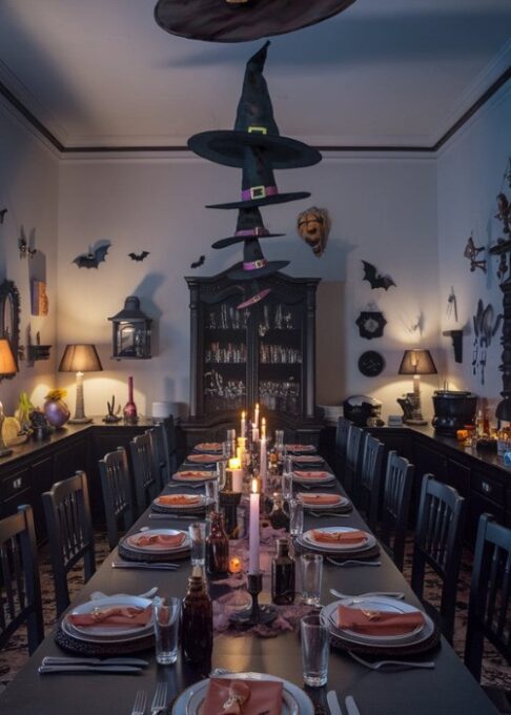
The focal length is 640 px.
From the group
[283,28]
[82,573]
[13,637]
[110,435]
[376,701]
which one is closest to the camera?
[376,701]

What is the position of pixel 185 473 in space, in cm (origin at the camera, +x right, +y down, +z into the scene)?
(-37, 62, 338)

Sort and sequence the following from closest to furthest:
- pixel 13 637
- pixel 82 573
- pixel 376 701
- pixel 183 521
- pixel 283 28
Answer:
pixel 376 701 → pixel 283 28 → pixel 183 521 → pixel 13 637 → pixel 82 573

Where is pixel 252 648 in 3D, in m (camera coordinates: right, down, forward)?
(-0.01, 0.65, 1.42)

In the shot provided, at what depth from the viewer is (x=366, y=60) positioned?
4223 mm

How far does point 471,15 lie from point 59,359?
412 cm

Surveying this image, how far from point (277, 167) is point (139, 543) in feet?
6.72

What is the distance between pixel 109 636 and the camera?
1.42 m

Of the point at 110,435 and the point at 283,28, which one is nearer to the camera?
the point at 283,28

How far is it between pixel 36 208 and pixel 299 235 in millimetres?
2223

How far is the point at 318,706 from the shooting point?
119 cm

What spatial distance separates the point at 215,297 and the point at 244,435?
1.61 metres

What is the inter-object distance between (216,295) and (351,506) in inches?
115

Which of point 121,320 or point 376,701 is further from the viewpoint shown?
point 121,320

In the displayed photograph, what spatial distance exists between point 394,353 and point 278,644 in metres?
4.44

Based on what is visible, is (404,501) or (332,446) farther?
(332,446)

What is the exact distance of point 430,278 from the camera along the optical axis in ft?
18.6

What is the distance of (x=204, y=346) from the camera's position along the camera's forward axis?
5332 millimetres

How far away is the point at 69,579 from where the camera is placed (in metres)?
3.87

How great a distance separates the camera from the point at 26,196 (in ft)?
16.3

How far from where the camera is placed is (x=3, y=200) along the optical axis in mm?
4523

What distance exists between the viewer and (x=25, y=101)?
187 inches

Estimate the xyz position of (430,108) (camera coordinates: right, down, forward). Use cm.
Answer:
(138, -196, 504)
